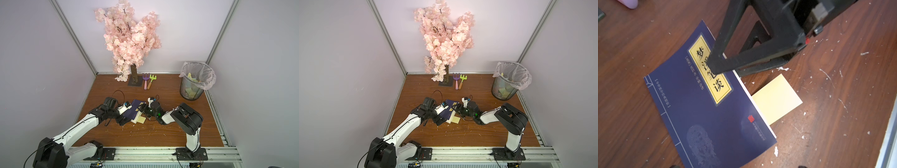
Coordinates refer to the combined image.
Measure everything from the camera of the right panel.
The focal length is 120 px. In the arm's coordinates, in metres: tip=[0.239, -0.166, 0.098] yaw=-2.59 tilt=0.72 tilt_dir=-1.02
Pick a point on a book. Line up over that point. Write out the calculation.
Book: at (709, 115)
Going straight down, the gripper lands at: (739, 152)
Offset right in the picture ~ -0.040 m
Offset up in the picture ~ 0.043 m
Picture right, in the arm's axes = (cos(yaw), sin(yaw)) = (cos(-2.59), sin(-2.59)) = (-0.852, -0.524)
Picture up, in the arm's axes = (-sin(yaw), cos(yaw)) = (0.524, -0.852)
Move = offset right * picture right + offset up * picture up = -0.040 * (-0.852, -0.524) + 0.043 * (0.524, -0.852) = (0.057, -0.016) m
New position = tip + move = (0.239, -0.166) + (0.057, -0.016) = (0.296, -0.182) m
Distance to move = sqrt(0.057**2 + (-0.016)**2) = 0.059 m
Lined up already (within 0.02 m)? 0.059 >= 0.02, so no
